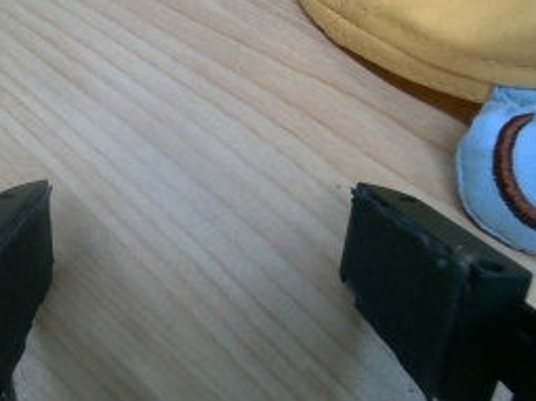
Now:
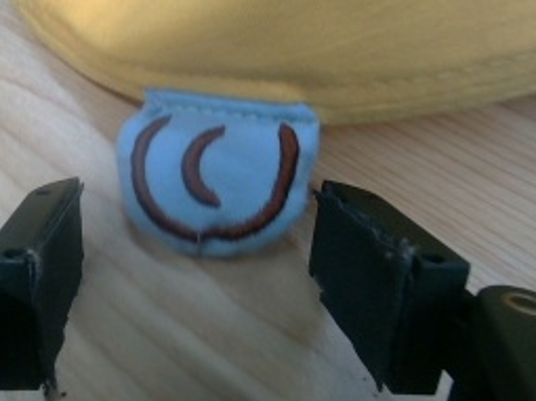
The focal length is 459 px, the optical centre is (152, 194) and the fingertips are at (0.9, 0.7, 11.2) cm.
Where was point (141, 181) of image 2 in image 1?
[508, 175]
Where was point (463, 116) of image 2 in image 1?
out of view
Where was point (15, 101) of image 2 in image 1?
[319, 94]
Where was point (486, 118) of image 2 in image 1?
out of view
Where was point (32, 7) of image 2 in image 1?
[353, 7]
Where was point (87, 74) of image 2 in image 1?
[401, 73]
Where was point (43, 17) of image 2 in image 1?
[365, 17]
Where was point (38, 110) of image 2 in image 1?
[344, 104]
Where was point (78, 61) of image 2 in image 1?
[402, 60]
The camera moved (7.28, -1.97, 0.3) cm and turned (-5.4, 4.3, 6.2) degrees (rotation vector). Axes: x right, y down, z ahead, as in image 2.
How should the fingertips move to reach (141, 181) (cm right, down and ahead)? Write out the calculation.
Match in image 1: (508, 175)
Lens distortion: small
With the camera's turn undone = (508, 175) rotated by (5.4, -4.3, -6.2) degrees = (453, 98)
Disparity in x = 453 - 141 = 312 px
Pixels from centre = 453 - 152 = 301 px
Depth = (focal length · move right - pixels from centre · move ahead) / disparity = (459 · 7.28 - 301 · 0.3) / 312 = (3341.52 - 90.3) / 312 = 3251.22 / 312 = 10.4 cm
Right of the camera = (x - centre x) · depth / focal length = (141 - 152) · 10.4 / 459 = -0.2 cm
Down from the camera = (y - centre y) · depth / focal length = (181 - 194) · 10.4 / 459 = -0.3 cm
Offset = (right, down, depth) - fingertips = (-0.2, -0.3, 10.4) - (0.9, 0.7, 11.2) = (-1.1, -1.0, -0.8) cm
Between the fingers? maybe
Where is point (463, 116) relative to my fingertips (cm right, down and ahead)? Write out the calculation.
Match in image 1: out of view, so can't triangulate
Depth by eye ≈ 12.9 cm
Right of the camera = (x - centre x) · depth / focal length = (463 - 152) · 12.9 / 459 = 8.7 cm
Down from the camera = (y - centre y) · depth / focal length = (116 - 194) · 12.9 / 459 = -2.2 cm
Offset = (right, down, depth) - fingertips = (8.7, -2.2, 12.9) - (0.9, 0.7, 11.2) = (7.8, -2.9, 1.7) cm
Between the fingers? no
